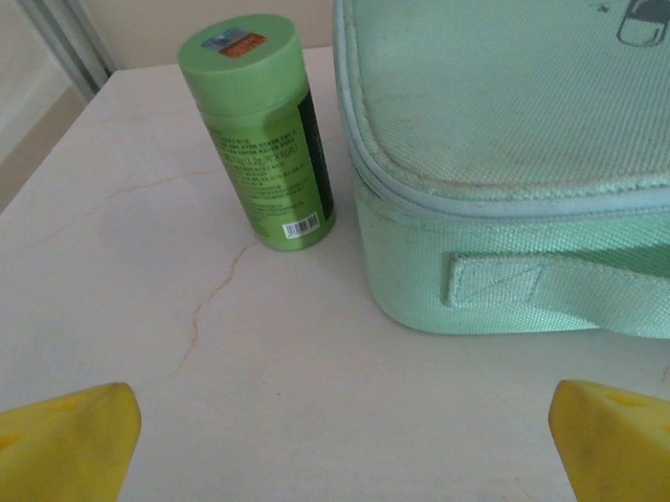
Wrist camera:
Calculate the gripper-frame translation, excluding approach, that aligns the gripper with the green cylindrical bottle. [m] Reply in plain English.
=> Jog 0.033 meters to the left and 0.043 meters up.
how far do I still have to push forward to be even with the green cylindrical bottle
[m] Reply in plain English.
=> 0.105 meters forward.
